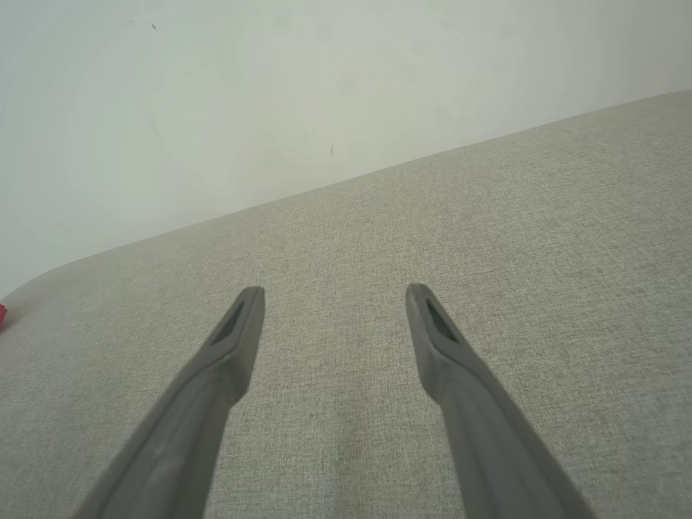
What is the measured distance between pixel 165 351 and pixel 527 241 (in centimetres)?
26.1

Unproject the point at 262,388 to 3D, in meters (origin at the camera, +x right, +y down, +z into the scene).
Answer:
(-0.048, 0.074, 0.199)

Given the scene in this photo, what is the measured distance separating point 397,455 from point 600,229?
0.593ft

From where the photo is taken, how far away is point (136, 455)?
5.8 centimetres

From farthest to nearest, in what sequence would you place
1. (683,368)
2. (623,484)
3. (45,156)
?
(45,156)
(683,368)
(623,484)

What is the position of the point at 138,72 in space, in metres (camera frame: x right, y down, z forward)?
(-0.333, -0.300, 0.580)

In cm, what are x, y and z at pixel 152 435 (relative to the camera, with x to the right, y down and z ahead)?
(-3.5, 3.2, 6.1)

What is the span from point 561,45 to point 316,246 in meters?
0.479

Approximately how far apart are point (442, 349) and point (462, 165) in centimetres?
31.2

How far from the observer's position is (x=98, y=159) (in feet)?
2.173

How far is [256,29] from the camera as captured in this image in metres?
0.535

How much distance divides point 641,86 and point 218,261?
0.635 m

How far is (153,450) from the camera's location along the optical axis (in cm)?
5.9

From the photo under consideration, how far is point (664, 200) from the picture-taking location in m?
0.216

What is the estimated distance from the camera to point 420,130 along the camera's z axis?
0.582 meters

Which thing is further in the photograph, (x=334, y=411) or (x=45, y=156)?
(x=45, y=156)

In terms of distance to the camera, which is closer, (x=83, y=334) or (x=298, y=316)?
(x=298, y=316)

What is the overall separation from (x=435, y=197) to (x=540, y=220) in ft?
0.306

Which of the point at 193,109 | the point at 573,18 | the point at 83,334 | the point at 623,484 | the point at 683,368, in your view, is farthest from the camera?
the point at 193,109

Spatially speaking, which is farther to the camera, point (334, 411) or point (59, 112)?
point (59, 112)

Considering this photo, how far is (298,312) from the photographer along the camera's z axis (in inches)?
9.46

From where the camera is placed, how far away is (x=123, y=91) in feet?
1.961

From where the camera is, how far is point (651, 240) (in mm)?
193
